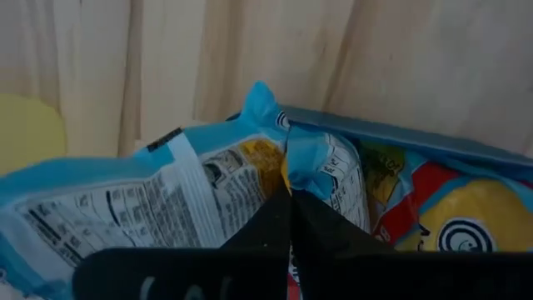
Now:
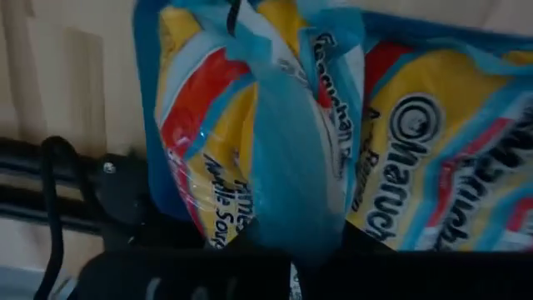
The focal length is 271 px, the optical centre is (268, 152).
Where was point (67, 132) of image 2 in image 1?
hidden
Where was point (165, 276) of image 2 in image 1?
on the gripper
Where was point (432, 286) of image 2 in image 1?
on the gripper
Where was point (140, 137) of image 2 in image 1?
hidden
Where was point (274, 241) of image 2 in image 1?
on the gripper
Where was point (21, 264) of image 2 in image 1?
out of view
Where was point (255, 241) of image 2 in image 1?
on the gripper
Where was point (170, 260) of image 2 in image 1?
on the gripper
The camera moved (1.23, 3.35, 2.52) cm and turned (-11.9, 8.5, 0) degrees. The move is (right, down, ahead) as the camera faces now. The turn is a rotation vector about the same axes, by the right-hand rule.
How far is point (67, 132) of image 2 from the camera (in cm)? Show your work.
In image 1: hidden, so can't triangulate
Estimated depth ≈ 21.0 cm
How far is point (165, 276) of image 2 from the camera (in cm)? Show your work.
In image 1: it moves with the camera, so can't triangulate
Estimated depth ≈ 3.4 cm
